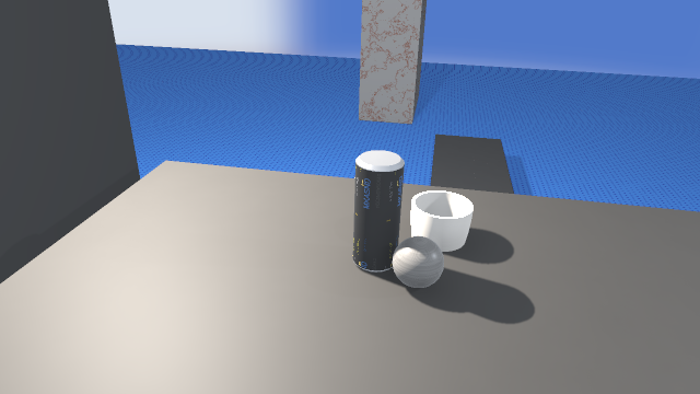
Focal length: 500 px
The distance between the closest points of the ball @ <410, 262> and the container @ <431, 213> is 4.2 centimetres.
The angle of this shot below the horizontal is 27 deg.
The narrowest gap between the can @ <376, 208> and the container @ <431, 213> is 3.9 centimetres.
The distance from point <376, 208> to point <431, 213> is 15.9 centimetres.
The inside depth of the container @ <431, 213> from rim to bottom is 4.4 centimetres.
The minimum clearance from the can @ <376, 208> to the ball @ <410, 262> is 0.7 centimetres.
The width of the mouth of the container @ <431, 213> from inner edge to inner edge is 6.9 centimetres.
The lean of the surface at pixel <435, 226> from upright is 2 deg.
